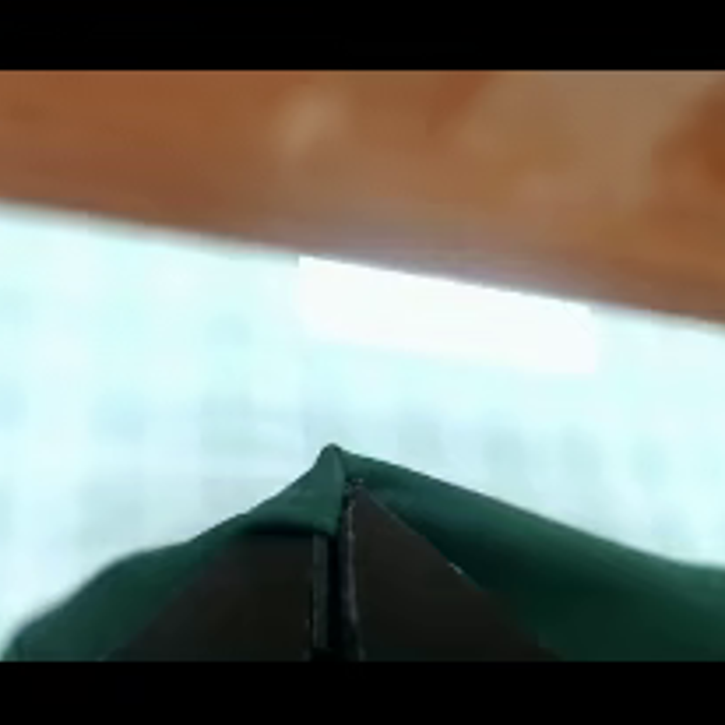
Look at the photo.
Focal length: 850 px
Query: What's the camera depth reading for point (82, 543)? Report lengths in cm.
Result: 52.1 cm
Query: Distance of point (82, 543) relative to point (195, 480)? Report lengths in cm.
Result: 8.7 cm
Query: What distance is there between point (22, 589) and point (607, 438)? Report lengths in cm.
Result: 49.2 cm
Query: closer to camera: point (195, 480) or point (22, 589)?
Result: Point (22, 589)
Query: Please report the distance between the lens and point (5, 251). Report lengths in cm.
Result: 61.3 cm
